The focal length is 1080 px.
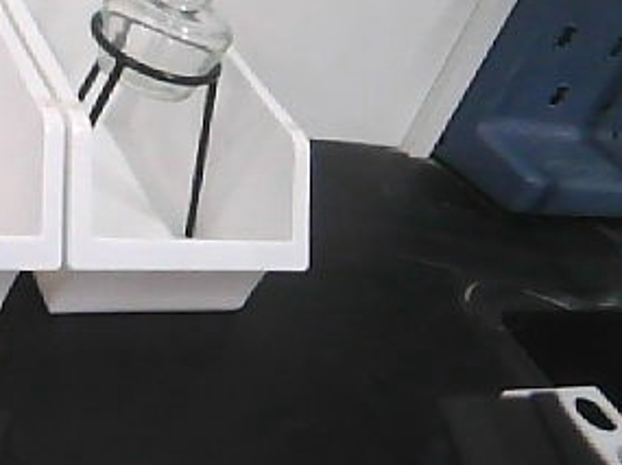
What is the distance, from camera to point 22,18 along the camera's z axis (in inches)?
24.03

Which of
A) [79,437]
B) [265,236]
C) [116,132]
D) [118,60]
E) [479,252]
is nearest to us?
[79,437]

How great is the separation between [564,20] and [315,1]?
9.15 inches

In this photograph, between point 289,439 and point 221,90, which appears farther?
point 221,90

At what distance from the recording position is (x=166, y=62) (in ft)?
1.965

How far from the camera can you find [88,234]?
548 millimetres

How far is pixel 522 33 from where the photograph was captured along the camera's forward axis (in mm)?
912

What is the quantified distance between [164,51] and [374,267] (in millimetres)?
261

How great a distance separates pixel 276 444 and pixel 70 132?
0.202m

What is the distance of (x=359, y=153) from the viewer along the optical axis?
930 mm

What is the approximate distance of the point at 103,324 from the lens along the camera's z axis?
1.987ft

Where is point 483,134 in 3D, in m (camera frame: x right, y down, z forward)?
(0.148, -0.085, 0.941)

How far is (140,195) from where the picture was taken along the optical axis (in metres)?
0.723

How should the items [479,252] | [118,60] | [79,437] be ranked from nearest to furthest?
[79,437] < [118,60] < [479,252]

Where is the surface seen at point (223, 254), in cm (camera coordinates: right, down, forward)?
(-4.9, 1.3, 59.9)

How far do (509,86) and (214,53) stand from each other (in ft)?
1.301

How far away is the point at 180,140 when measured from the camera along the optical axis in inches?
27.74

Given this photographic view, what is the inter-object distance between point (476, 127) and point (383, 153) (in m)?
0.084

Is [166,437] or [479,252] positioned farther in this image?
[479,252]

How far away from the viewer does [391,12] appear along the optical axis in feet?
2.843

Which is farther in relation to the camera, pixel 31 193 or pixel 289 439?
pixel 289 439

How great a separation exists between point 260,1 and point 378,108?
0.179m

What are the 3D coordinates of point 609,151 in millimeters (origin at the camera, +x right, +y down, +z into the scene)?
(279, -76, 1032)
